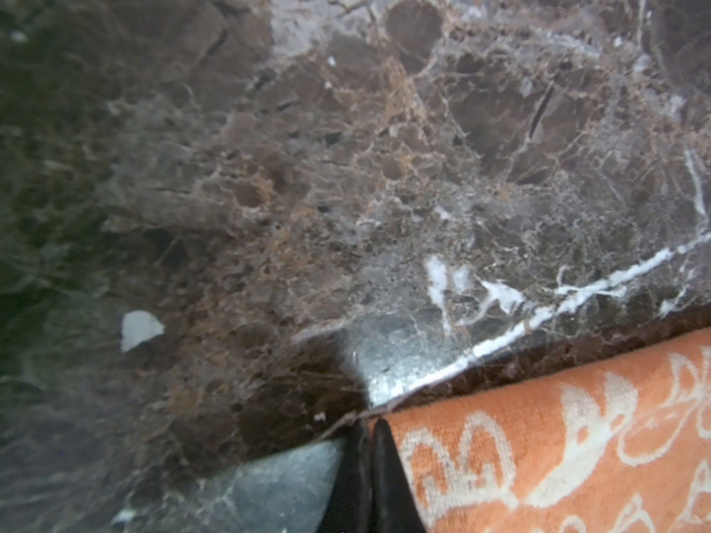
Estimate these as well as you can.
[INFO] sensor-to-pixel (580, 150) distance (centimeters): 10.4
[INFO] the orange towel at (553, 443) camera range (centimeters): 10.5
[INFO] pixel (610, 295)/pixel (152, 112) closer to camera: pixel (152, 112)
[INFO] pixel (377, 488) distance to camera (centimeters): 6.6
